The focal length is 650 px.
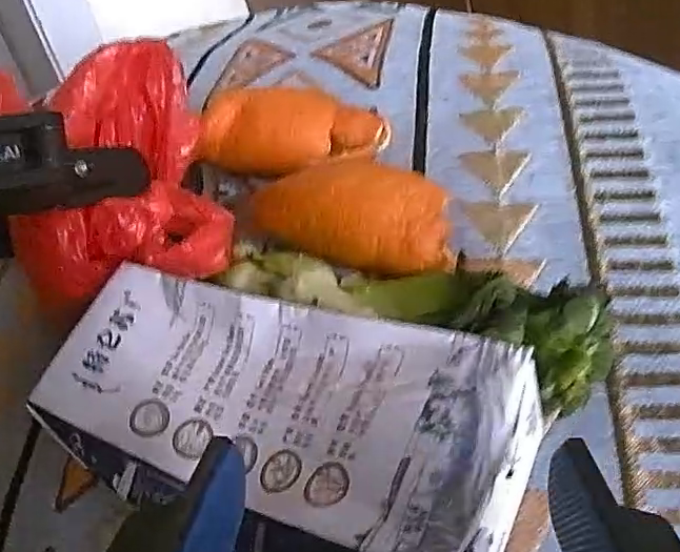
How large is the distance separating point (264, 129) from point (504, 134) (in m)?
0.094

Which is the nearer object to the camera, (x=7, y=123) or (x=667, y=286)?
(x=7, y=123)

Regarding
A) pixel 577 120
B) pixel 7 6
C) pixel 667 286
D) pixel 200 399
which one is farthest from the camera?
pixel 7 6

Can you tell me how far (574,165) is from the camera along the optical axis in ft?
0.738

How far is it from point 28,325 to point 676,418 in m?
0.236

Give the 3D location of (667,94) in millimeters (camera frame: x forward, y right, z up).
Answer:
(238, 135, 78)

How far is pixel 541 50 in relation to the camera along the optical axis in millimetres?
276

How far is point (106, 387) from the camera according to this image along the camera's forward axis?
0.552 ft

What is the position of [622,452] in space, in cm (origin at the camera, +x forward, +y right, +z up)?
(15.3, 7.3, -4.6)

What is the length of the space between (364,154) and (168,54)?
0.275 ft

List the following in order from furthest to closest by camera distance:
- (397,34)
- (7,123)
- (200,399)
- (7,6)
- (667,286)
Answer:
(7,6) → (397,34) → (667,286) → (200,399) → (7,123)

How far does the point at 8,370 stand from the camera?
0.230m

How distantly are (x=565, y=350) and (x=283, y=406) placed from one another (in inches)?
2.82

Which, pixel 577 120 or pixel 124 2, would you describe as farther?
pixel 124 2

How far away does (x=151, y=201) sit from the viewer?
0.638ft

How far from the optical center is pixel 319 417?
0.469 feet

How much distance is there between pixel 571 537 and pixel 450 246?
0.355ft

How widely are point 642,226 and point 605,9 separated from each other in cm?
26.4

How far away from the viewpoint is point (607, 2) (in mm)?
383

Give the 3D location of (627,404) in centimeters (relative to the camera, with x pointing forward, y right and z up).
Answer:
(16.2, 7.8, -3.5)

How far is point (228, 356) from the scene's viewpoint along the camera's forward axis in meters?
0.167

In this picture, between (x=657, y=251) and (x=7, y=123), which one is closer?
(x=7, y=123)

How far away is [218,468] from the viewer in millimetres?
108
